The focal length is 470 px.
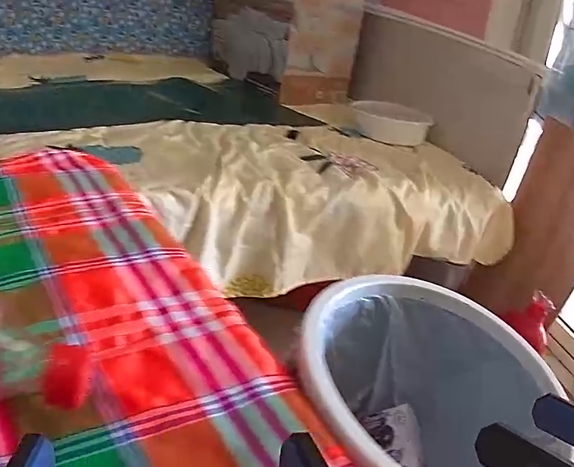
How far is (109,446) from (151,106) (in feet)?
3.142

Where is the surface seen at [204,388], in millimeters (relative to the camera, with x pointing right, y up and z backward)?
(-43, -83, -237)

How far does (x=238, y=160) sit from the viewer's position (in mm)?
755

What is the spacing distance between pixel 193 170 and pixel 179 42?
1013 mm

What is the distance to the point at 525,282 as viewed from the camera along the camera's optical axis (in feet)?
3.723

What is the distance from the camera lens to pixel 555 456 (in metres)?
0.139

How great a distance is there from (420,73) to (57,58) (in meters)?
1.086

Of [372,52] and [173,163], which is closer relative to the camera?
[173,163]

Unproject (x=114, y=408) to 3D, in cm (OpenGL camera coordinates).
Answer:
(-8.3, -8.5, -20.5)

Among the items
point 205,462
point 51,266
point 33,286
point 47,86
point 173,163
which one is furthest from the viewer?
point 47,86

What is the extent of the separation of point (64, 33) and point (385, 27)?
1.000 metres

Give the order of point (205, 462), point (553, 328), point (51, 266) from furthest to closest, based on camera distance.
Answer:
1. point (553, 328)
2. point (51, 266)
3. point (205, 462)

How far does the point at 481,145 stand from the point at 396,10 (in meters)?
0.551

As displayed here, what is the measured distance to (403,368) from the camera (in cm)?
42.5

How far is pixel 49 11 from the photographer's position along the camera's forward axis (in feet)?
3.923

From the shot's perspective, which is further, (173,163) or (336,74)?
(336,74)

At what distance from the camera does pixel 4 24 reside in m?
1.129

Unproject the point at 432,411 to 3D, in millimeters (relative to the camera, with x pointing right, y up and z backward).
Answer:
(150, -163, -417)

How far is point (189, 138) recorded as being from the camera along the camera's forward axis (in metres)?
0.828

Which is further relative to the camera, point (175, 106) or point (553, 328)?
point (553, 328)

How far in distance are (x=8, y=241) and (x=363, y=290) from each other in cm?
28.5

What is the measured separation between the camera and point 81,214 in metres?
0.363

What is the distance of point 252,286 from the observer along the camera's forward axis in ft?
2.490
